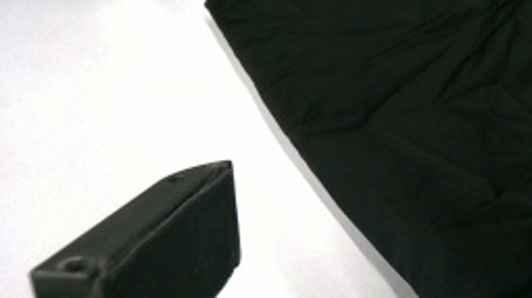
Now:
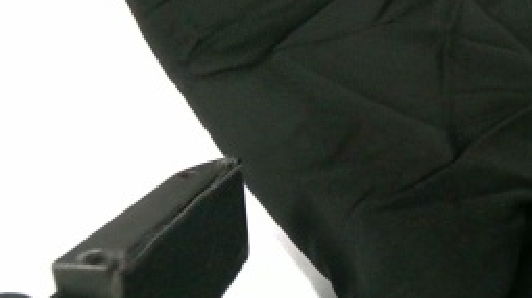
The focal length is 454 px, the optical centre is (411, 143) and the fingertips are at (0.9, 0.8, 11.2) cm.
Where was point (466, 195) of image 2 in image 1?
[504, 219]
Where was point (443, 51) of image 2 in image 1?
[484, 124]
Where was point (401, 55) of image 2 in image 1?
[455, 126]
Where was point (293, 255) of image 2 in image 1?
[378, 265]
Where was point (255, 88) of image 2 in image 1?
[356, 144]
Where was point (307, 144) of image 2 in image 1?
[394, 184]
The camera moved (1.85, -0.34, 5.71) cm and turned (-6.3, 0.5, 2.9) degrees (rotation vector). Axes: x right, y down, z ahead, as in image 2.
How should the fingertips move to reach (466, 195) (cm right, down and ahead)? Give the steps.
Same point in image 1: (504, 219)
Lens distortion: small
Corrected for the turn = (504, 219) rotated by (6.3, -0.5, -2.9) degrees = (501, 164)
Parallax in x = 501 - 466 = 35 px
Pixels from centre = 501 - 411 = 90 px
Depth = (focal length × move right - pixels from centre × move ahead) / parallax = (454 × 1.85 - 90 × 5.71) / 35 = (839.9 - 513.9) / 35 = 326 / 35 = 9.3 cm
Right of the camera = (x - centre x) × depth / focal length = (466 - 411) × 9.3 / 454 = 1.1 cm
Down from the camera = (y - centre y) × depth / focal length = (195 - 143) × 9.3 / 454 = 1.1 cm
From the fingertips = (right, down, depth) - fingertips = (1.1, 1.1, 9.3) - (0.9, 0.8, 11.2) = (0.2, 0.3, -1.9) cm
Between the fingers? yes
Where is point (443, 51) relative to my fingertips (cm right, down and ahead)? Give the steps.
Same point in image 1: (484, 124)
Lens distortion: small
Corrected for the turn = (484, 124) rotated by (6.3, -0.5, -2.9) degrees = (478, 70)
Parallax in x = 478 - 443 = 35 px
Pixels from centre = 478 - 411 = 67 px
Depth = (focal length × move right - pixels from centre × move ahead) / parallax = (454 × 1.85 - 67 × 5.71) / 35 = (839.9 - 382.57) / 35 = 457.33 / 35 = 13.1 cm
Right of the camera = (x - centre x) × depth / focal length = (443 - 411) × 13.1 / 454 = 0.9 cm
Down from the camera = (y - centre y) × depth / focal length = (51 - 143) × 13.1 / 454 = -2.7 cm
From the fingertips = (right, down, depth) - fingertips = (0.9, -2.7, 13.1) - (0.9, 0.8, 11.2) = (0.0, -3.5, 1.9) cm
Between the fingers? no
